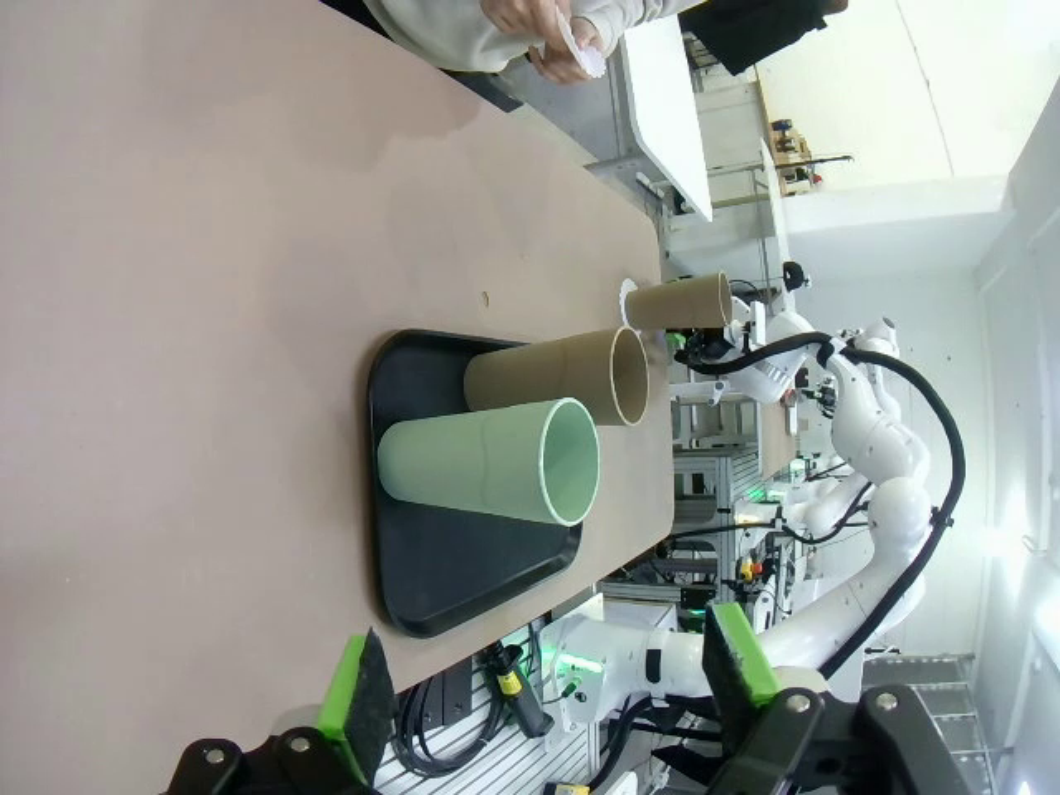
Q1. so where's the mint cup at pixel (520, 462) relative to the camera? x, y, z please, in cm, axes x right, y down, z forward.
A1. (-0.6, 3.8, 37.8)

